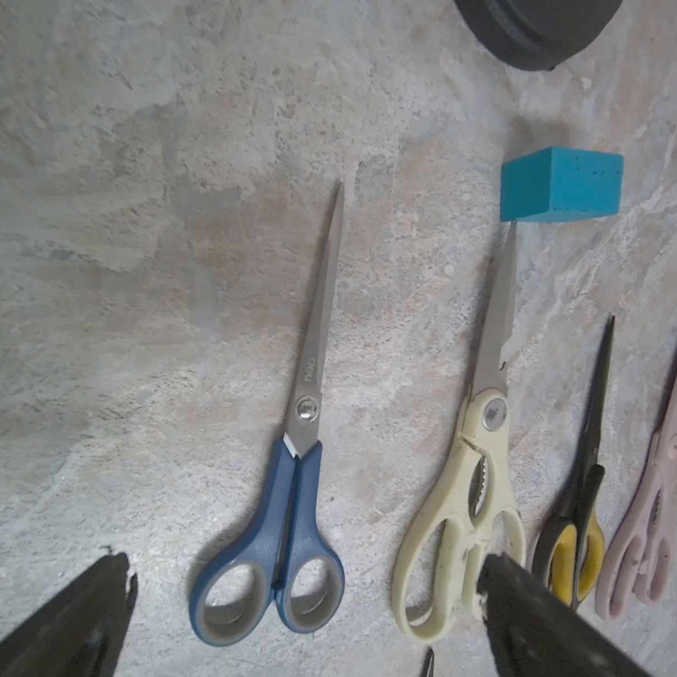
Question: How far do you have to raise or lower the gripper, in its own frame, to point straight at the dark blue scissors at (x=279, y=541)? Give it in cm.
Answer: down by 4.1 centimeters

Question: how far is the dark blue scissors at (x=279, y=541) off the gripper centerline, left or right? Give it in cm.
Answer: left by 1.2 centimeters

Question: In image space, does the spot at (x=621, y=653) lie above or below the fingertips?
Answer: below

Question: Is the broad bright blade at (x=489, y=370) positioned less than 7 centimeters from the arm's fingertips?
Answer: no

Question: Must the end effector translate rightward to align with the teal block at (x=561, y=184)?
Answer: yes

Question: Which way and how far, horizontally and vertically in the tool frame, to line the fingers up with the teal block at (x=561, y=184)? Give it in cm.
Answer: right by 10.7 centimeters, up by 7.6 centimeters

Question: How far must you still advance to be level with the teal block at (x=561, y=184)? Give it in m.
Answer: 0.110 meters

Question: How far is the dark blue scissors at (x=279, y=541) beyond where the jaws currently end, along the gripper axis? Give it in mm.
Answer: 40 millimeters

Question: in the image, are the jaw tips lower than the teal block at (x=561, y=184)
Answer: yes

